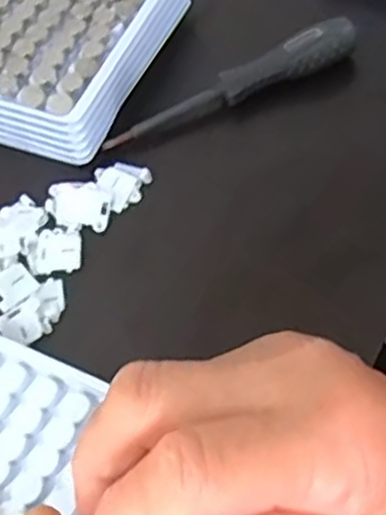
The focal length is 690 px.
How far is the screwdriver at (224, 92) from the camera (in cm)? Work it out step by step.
Edges: (102, 146), (356, 33)
Physical size parallel to the image plane ~ 14.5 cm
Size in the image = sqrt((356 - 102)**2 + (146 - 33)**2) = 278 px
Depth = focal length * physical size / size in the image = 690 * 14.5 / 278 = 36.0 cm
